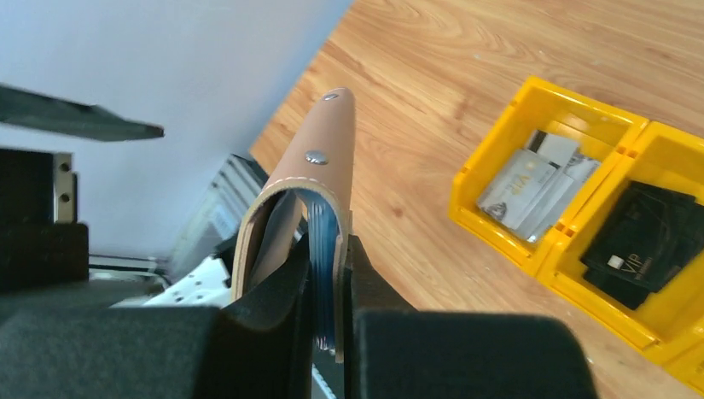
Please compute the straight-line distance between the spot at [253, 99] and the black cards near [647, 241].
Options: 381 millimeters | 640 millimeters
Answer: 640 millimeters
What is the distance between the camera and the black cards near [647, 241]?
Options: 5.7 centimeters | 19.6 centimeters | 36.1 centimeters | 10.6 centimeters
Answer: 36.1 centimeters
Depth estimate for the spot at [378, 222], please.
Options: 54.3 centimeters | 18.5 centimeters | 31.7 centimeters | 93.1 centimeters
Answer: 54.3 centimeters
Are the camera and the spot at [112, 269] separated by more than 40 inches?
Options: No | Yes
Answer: No
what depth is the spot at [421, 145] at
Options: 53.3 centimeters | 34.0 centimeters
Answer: 53.3 centimeters
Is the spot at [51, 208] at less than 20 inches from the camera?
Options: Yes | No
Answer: Yes
